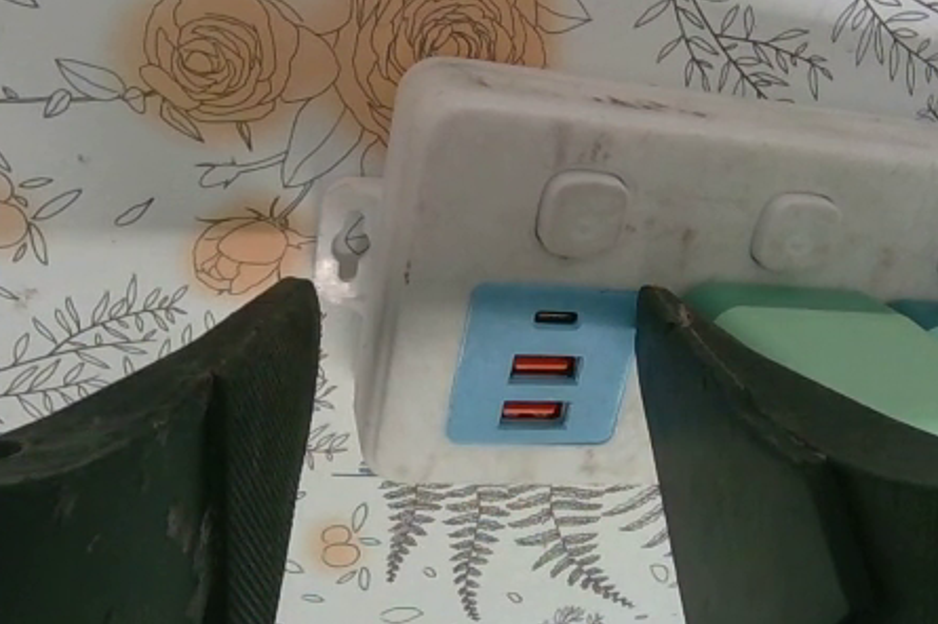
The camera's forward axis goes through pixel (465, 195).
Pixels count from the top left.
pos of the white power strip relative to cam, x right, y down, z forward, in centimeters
(1.0, -0.3, 13.7)
